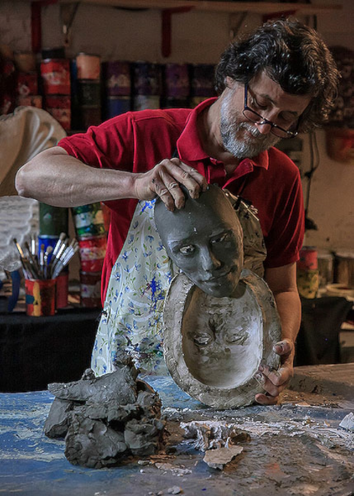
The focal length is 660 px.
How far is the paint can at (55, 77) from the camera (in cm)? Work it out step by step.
Endpoints: (55, 59), (55, 94)
True span ≈ 20.4 cm
Span in pixels = 94 − 59 = 35 px
Distance = focal length × true span / span in pixels = 660 × 20.4 / 35 = 384.7 cm
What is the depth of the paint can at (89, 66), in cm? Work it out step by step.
Endpoints: (84, 53), (84, 80)
True span ≈ 15.5 cm
Span in pixels = 80 − 53 = 27 px
Distance = focal length × true span / span in pixels = 660 × 15.5 / 27 = 378.9 cm
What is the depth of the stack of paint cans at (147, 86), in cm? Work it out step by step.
Endpoints: (147, 62), (147, 109)
True span ≈ 28.0 cm
Span in pixels = 109 − 62 = 47 px
Distance = focal length × true span / span in pixels = 660 × 28.0 / 47 = 393.2 cm
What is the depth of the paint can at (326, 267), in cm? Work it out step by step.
Endpoints: (321, 251), (322, 287)
True span ≈ 22.7 cm
Span in pixels = √((322 − 321)² + (287 − 251)²) = 36 px
Distance = focal length × true span / span in pixels = 660 × 22.7 / 36 = 416.2 cm
